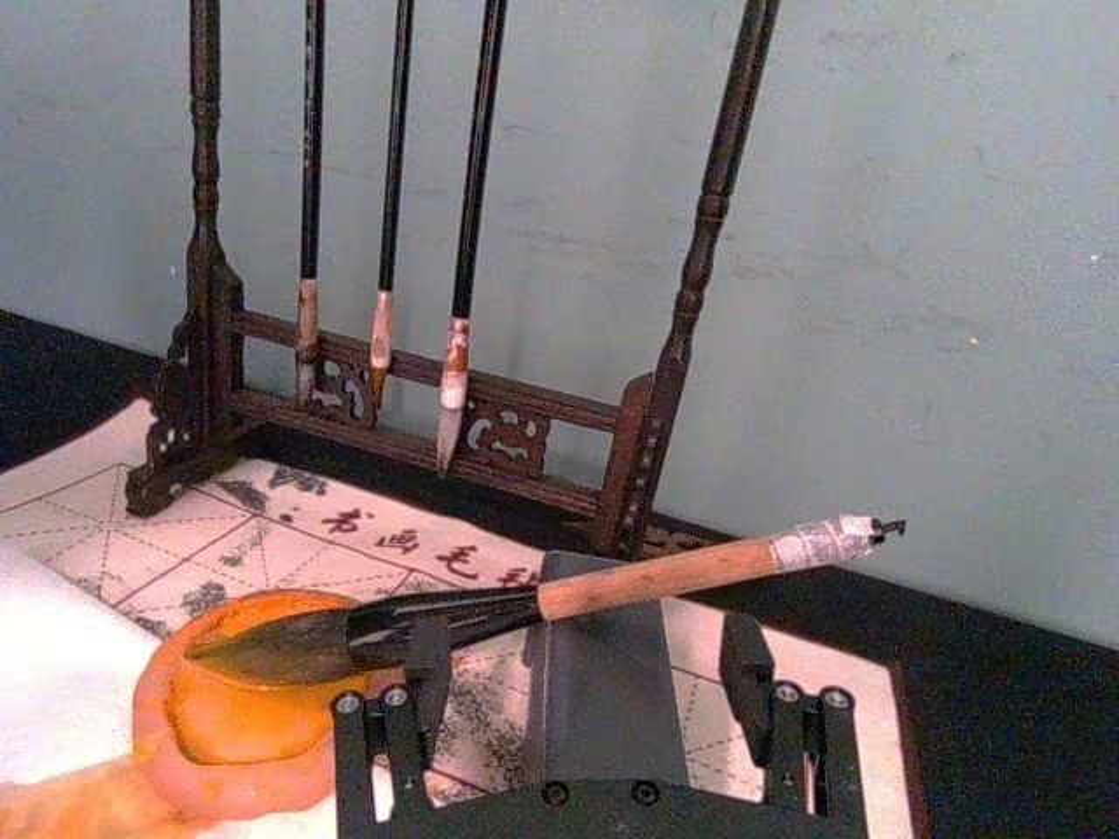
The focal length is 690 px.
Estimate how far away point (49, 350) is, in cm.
54.9
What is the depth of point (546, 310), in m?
0.449
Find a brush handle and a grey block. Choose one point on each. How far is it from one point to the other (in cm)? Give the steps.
Brush handle: at (822, 542), depth ≈ 22.2 cm
Grey block: at (604, 721), depth ≈ 21.1 cm
Gap across the image ≈ 8.9 cm
Depth gap = 22.2 − 21.1 = 1.1 cm
Total distance = √(gap across the image² + depth gap²) = √(8.9² + 1.1²) = 9.0 cm
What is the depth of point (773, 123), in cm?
36.8
